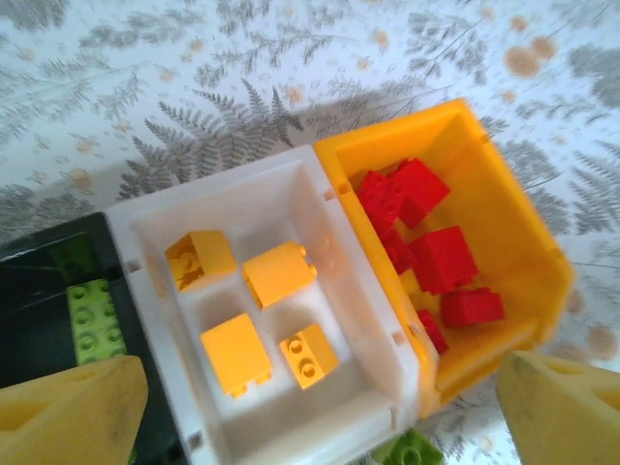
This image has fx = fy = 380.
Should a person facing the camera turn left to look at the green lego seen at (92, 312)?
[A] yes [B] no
B
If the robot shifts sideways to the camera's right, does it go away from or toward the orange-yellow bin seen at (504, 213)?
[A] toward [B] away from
A
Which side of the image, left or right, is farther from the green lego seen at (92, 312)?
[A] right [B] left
A
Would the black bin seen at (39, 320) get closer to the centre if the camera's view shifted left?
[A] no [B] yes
B
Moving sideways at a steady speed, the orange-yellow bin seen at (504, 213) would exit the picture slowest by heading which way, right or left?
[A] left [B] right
A
